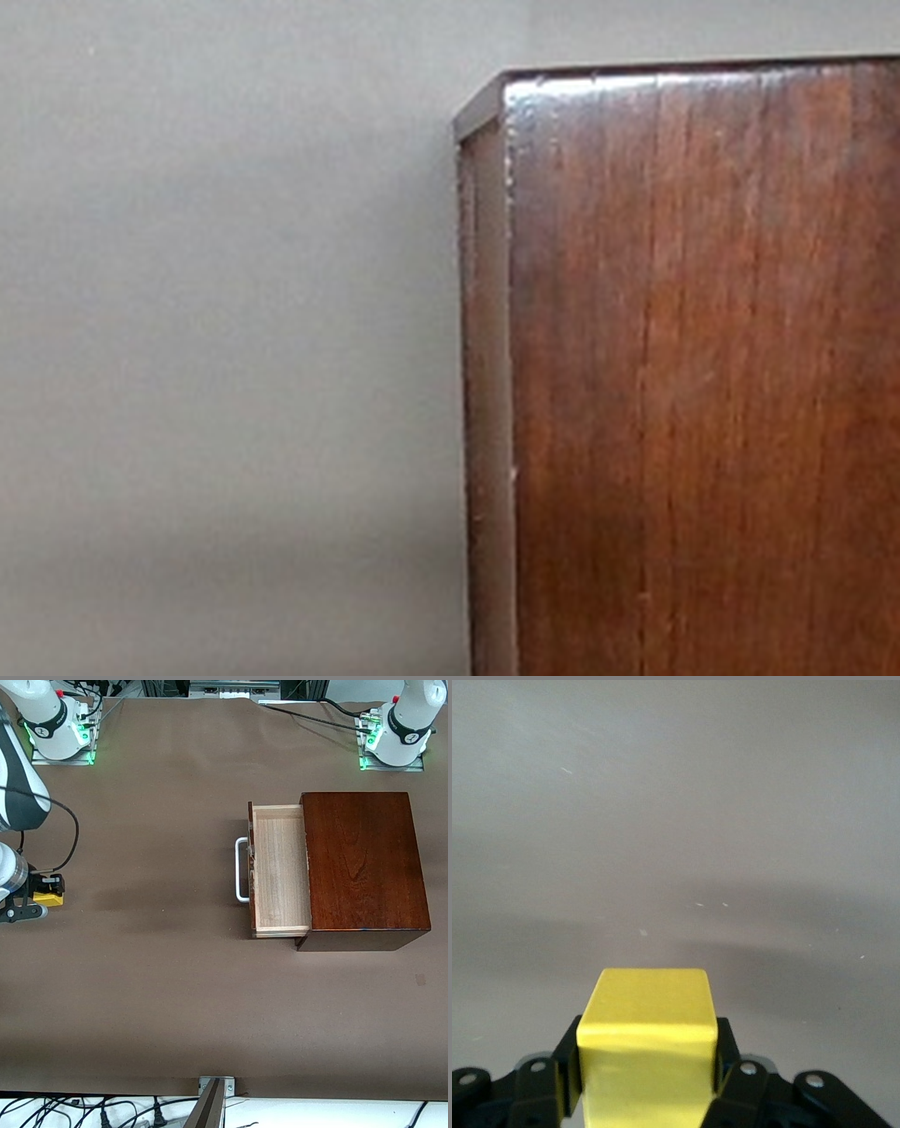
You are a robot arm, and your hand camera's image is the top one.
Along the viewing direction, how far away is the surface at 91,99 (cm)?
approximately 57.2 centimetres

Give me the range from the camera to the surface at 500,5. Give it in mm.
approximately 581 millimetres

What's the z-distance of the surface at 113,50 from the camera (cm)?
approximately 57.0 centimetres

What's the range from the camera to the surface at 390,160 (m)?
approximately 0.585 metres

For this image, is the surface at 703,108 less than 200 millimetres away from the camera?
no

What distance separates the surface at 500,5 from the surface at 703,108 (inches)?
approximately 8.6 inches

